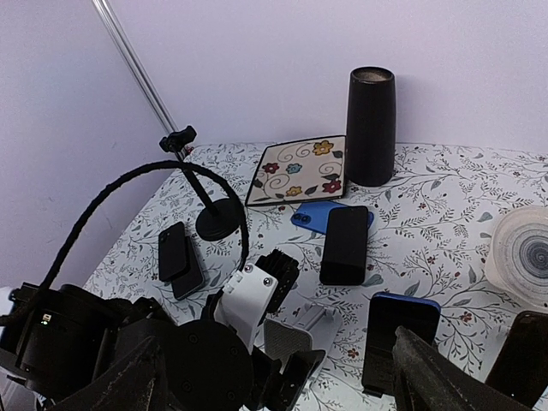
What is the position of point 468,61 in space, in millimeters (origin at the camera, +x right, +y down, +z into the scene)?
(353, -260, 406)

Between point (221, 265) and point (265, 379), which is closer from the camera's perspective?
point (265, 379)

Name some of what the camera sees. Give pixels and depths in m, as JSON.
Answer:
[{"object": "black phone", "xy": [346, 244], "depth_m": 0.458}]

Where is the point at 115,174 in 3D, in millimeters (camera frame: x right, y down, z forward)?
(-471, -88, 771)

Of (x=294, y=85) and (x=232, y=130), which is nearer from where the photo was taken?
(x=294, y=85)

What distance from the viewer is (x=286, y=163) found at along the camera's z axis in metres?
0.68

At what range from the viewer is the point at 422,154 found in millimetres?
559

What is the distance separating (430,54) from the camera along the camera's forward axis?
0.44 meters

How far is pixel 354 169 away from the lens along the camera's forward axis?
0.53 meters

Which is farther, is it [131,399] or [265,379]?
[265,379]

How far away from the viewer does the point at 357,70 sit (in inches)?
16.87

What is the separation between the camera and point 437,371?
63 mm

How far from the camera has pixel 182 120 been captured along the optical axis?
87.8 cm

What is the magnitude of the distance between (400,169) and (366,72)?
220 mm

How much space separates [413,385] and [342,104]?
0.61m

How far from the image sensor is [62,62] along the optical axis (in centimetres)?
56.7

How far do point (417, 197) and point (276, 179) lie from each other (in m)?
0.30

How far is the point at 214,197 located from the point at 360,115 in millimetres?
403
